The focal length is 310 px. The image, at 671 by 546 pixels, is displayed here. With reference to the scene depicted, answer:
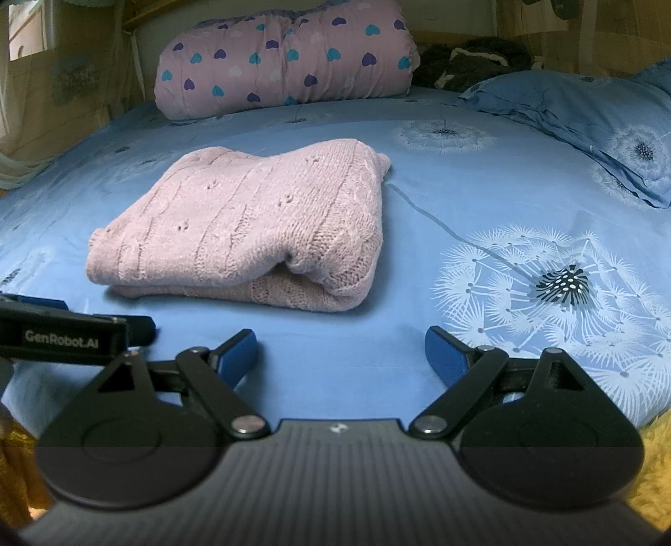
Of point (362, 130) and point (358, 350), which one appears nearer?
point (358, 350)

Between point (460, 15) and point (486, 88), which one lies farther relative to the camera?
point (460, 15)

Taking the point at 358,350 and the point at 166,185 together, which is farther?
the point at 166,185

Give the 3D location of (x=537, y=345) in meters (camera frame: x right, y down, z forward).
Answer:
(0.098, 0.042, 0.127)

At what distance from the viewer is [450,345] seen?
109 millimetres

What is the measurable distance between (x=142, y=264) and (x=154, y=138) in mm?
865

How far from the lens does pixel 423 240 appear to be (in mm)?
222

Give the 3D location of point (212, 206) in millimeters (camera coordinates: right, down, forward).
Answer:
(-83, -34, 189)

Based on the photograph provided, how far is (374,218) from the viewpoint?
167 mm

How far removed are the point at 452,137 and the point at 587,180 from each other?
0.725 feet

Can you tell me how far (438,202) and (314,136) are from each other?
11.34 inches

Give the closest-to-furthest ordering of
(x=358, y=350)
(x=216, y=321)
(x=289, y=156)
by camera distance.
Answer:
(x=358, y=350) → (x=216, y=321) → (x=289, y=156)

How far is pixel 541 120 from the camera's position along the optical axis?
1.579 feet

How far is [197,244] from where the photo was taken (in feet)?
0.539

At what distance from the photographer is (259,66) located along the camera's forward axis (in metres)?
0.765

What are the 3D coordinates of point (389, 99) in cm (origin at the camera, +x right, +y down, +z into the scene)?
(15.1, -48.0, 84.6)

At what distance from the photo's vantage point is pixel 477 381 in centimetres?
7.0

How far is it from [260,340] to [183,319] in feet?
0.188

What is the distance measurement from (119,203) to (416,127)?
19.73 inches

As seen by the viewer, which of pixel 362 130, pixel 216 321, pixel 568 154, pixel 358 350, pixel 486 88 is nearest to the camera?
pixel 358 350

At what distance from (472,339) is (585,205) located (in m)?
0.243

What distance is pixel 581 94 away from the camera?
0.424m

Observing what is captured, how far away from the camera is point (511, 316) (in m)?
0.149
